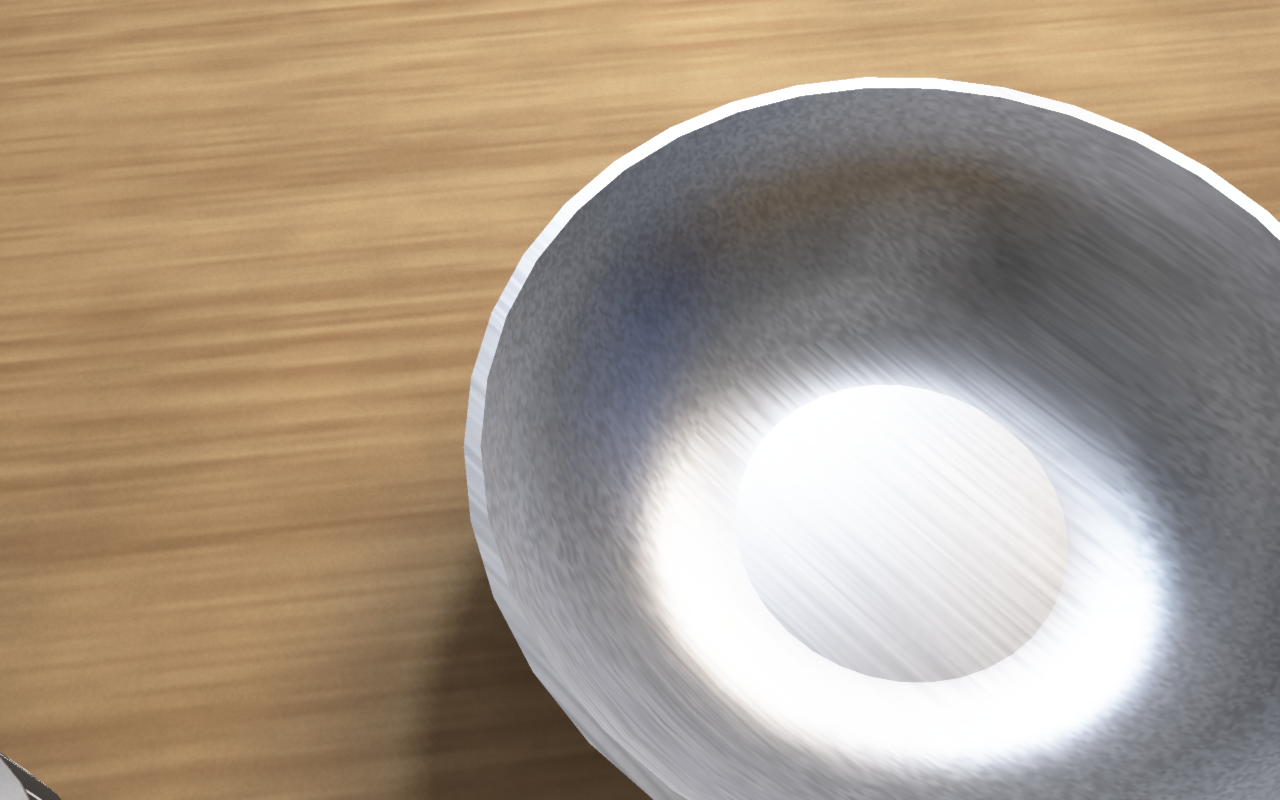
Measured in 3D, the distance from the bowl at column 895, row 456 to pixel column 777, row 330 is 1.5 inches.
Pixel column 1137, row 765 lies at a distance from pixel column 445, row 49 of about 9.6 inches.
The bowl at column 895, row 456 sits 10.9 inches from the camera.
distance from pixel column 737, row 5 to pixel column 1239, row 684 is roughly 8.6 inches
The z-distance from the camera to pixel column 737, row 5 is 14.0 inches.
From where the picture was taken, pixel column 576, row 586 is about 9.5 inches away.
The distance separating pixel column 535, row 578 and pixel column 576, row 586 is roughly 0.5 inches.
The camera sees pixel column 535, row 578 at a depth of 9.1 inches.
